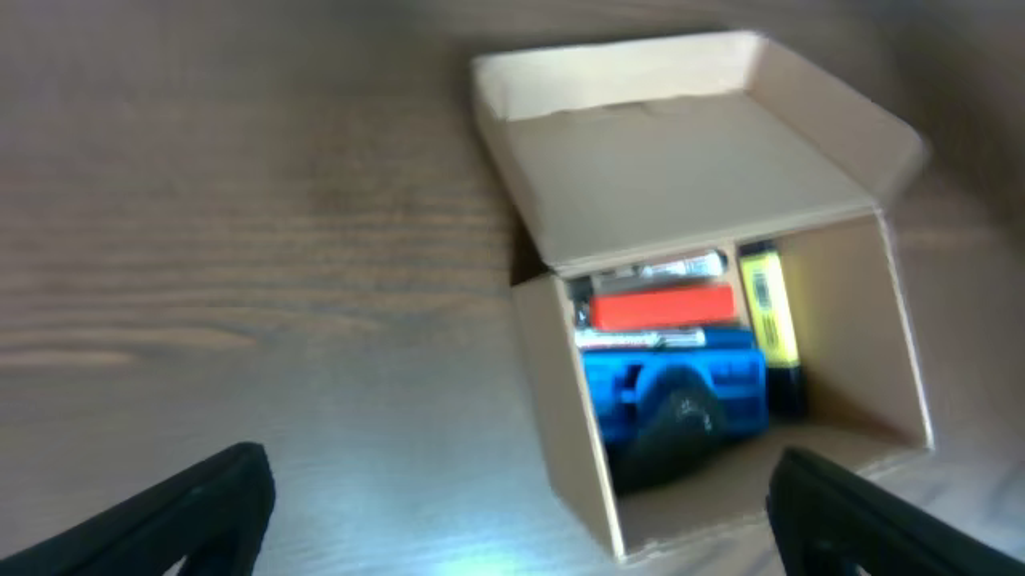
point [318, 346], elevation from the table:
0.0 centimetres
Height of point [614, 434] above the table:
2.3 centimetres
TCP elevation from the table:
22.8 centimetres
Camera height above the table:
32.3 centimetres
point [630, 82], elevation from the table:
1.7 centimetres
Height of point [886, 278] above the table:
9.7 centimetres
